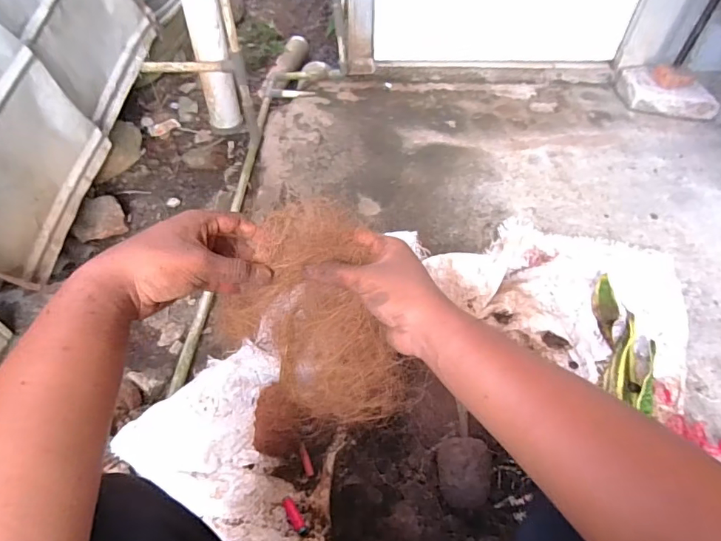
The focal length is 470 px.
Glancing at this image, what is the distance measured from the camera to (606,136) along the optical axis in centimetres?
130.9

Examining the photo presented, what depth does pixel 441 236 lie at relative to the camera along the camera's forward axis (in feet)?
3.52

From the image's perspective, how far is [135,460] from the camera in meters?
0.72

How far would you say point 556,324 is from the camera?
0.92 meters

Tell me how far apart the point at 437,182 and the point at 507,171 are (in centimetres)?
19.4

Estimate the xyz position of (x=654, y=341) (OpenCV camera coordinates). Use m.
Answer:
(0.560, 0.134, 0.890)

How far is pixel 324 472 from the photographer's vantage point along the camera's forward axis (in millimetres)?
741

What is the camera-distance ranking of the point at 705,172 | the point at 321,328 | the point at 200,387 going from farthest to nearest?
the point at 705,172 > the point at 200,387 > the point at 321,328

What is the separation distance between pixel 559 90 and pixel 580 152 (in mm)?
307

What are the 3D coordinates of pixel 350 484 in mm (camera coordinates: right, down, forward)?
(-16, 333, 729)

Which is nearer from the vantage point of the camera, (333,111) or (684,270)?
(684,270)

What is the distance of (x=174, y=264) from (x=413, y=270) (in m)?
0.20

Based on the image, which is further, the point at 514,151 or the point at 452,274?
the point at 514,151

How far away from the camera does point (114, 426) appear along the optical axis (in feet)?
2.54

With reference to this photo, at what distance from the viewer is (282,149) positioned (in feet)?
4.15

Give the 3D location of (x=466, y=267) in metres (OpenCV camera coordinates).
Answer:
(0.217, -0.005, 0.961)

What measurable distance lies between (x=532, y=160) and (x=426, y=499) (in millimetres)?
932

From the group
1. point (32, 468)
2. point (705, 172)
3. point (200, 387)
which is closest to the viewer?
point (32, 468)

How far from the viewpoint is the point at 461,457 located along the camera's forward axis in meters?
0.69

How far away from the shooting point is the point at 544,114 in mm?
1392

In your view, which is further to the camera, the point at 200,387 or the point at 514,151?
the point at 514,151

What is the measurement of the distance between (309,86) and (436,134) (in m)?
0.45

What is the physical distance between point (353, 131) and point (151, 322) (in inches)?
29.56
